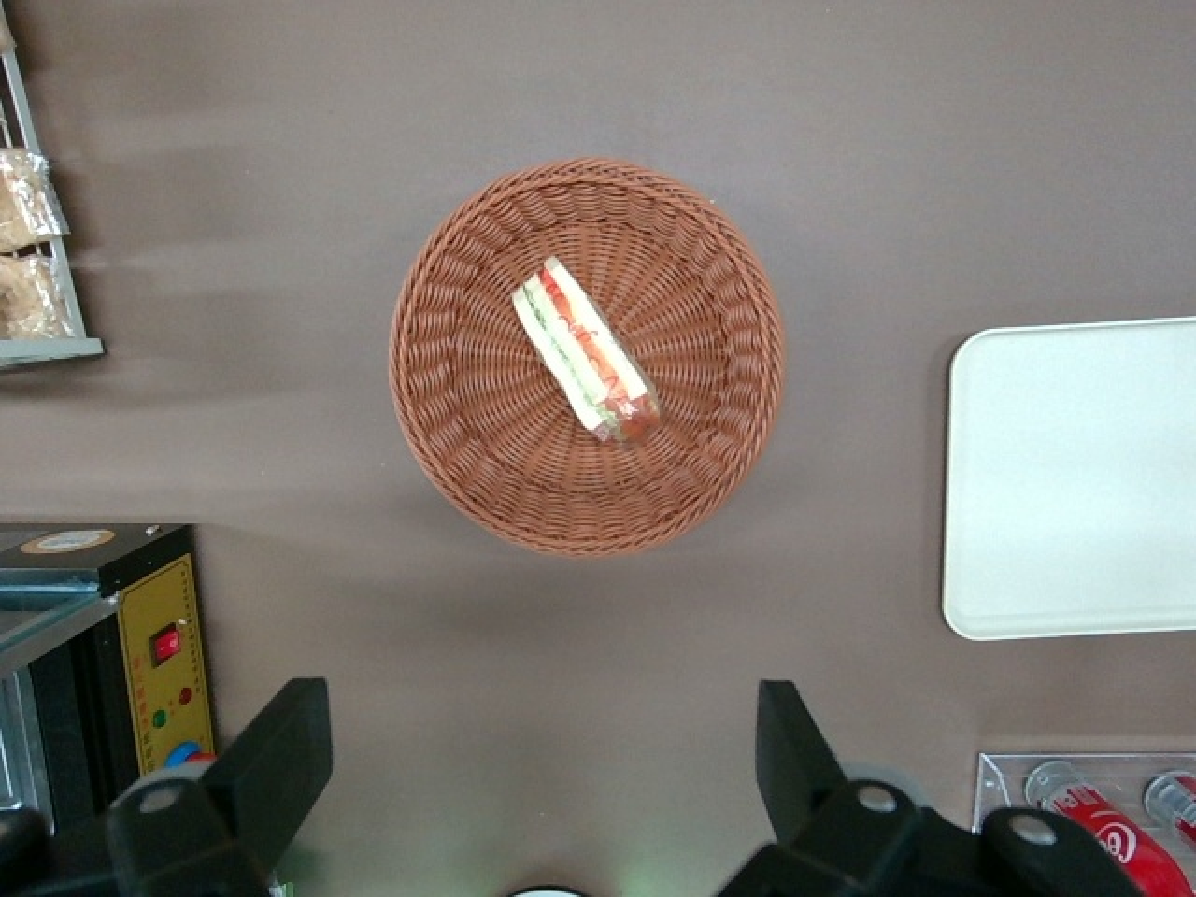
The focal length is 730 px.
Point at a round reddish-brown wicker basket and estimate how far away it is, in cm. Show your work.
Pixel: (449, 430)
Opposite edges: (586, 159), (586, 555)
Size in pixels = 555 - 159 = 396 px
Physical size ≈ 29.1 cm
Distance = focal length · physical size / size in pixels = 730 · 29.1 / 396 = 53.6 cm
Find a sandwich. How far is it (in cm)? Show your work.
Pixel: (583, 352)
Opposite edges: (554, 375), (612, 334)
Size in pixels = √((612 - 554)² + (375 - 334)²) = 71 px
Physical size ≈ 4.8 cm
Distance = focal length · physical size / size in pixels = 730 · 4.8 / 71 = 49.4 cm
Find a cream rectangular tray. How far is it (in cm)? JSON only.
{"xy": [1073, 477], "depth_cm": 59.8}
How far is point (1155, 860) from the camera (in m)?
0.554
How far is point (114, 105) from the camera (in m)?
0.561
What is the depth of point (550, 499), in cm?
59.2
